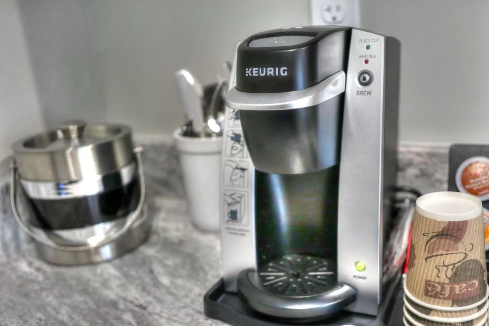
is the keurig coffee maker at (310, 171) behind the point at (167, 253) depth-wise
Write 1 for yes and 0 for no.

0

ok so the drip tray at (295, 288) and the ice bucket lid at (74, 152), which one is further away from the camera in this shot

ice bucket lid

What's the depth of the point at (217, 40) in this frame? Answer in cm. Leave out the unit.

90.1

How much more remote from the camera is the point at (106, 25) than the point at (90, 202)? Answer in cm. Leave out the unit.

13.2

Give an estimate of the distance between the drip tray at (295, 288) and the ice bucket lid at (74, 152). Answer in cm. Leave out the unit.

29.6

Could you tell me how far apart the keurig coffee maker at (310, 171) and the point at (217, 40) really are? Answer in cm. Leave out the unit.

33.4

